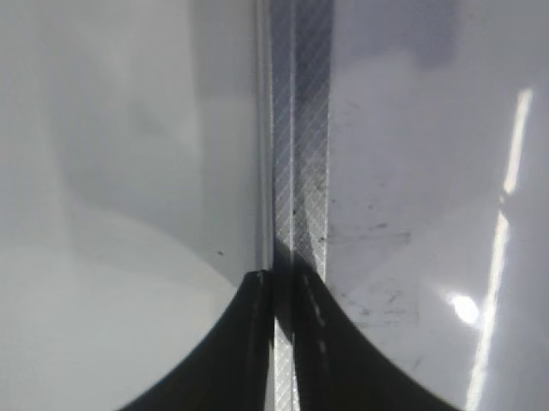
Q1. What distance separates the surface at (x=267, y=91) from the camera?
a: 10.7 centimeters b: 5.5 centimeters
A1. a

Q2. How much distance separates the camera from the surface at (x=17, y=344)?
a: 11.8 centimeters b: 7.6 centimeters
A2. a

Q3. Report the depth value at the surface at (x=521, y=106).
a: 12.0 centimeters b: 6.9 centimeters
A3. a

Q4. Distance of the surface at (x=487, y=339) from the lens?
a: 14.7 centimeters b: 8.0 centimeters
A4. a

